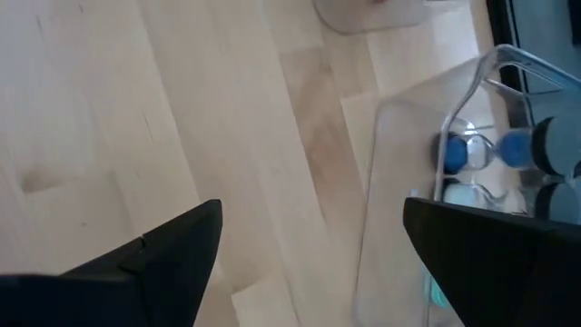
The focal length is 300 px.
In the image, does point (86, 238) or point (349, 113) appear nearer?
point (86, 238)

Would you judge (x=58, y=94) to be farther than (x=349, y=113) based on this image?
No

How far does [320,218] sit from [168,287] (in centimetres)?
19.6

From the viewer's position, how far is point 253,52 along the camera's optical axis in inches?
9.20

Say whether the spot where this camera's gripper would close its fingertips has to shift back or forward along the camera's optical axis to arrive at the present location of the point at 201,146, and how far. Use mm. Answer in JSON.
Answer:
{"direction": "forward", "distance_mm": 108}

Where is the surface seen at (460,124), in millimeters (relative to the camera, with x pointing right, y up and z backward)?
(194, 43, -331)

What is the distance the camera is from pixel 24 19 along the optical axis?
17.6 centimetres

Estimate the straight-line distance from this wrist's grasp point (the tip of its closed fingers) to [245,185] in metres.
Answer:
0.129

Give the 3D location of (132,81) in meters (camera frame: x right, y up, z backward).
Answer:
(-0.106, 0.055, -0.199)

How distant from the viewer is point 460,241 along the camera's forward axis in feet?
0.256

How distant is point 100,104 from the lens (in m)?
0.191

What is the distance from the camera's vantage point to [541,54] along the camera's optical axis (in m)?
0.369

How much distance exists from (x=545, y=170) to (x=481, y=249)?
0.213 metres

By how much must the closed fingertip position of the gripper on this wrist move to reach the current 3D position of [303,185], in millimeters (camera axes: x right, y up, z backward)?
(2, -1, -141)

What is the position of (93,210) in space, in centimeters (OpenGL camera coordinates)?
(-12.7, -3.1, -18.9)

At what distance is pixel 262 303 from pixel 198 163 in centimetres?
12.3

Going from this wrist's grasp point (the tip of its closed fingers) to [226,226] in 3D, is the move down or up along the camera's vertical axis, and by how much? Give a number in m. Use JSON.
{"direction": "down", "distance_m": 0.030}

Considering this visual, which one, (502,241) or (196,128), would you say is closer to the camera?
(502,241)

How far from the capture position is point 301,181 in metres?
0.250

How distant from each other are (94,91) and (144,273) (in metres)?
0.176

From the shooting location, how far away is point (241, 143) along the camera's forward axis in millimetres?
229

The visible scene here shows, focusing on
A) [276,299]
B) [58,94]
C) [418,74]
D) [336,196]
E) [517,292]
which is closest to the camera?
[517,292]

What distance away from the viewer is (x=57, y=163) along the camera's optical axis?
7.15 inches

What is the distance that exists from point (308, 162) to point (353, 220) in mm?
71

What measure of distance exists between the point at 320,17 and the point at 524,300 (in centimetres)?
25.4

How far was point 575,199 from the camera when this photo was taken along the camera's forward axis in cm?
23.0

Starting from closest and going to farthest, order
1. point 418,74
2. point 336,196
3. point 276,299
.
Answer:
1. point 276,299
2. point 336,196
3. point 418,74
